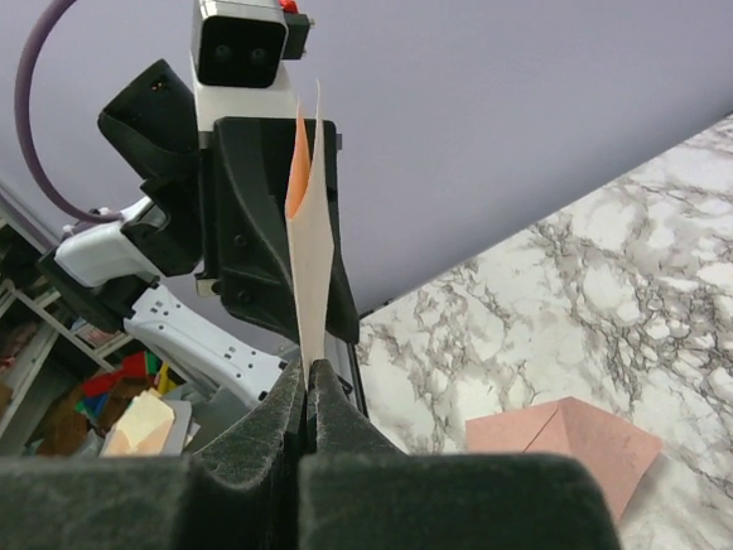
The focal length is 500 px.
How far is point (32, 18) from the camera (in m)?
0.608
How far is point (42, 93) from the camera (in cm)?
66.1
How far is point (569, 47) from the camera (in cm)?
69.1
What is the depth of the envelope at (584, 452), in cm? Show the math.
Physical size ≈ 16.1 cm
Endpoints: (501, 414), (639, 478)
Size in the image = √((639 − 501)² + (478 − 414)²) = 152 px
Depth = focal length × physical size / size in the image = 500 × 16.1 / 152 = 53.0 cm
